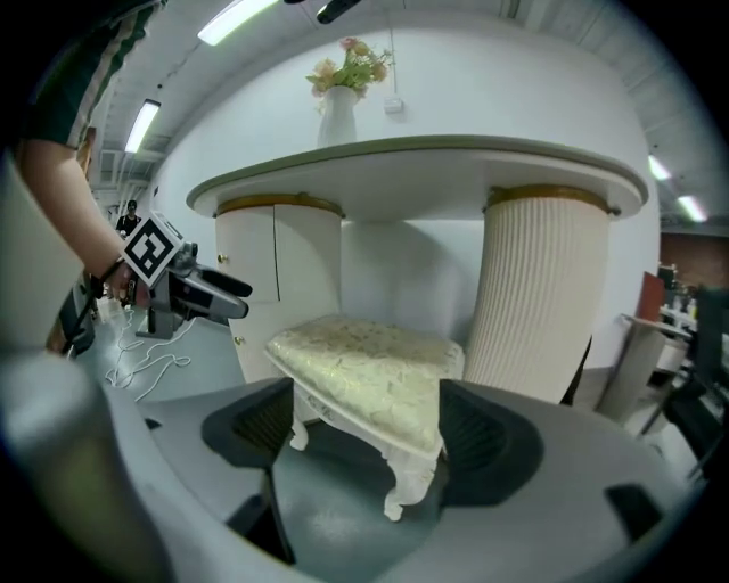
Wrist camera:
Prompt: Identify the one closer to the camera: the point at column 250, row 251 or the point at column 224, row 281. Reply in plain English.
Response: Of the point at column 250, row 251 and the point at column 224, row 281, the camera is closer to the point at column 224, row 281.

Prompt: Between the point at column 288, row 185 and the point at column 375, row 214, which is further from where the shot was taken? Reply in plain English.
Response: Of the point at column 375, row 214 and the point at column 288, row 185, the one sitting further away is the point at column 375, row 214.

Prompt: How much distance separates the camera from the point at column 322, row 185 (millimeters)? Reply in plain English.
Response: The camera is separated from the point at column 322, row 185 by 297 mm.

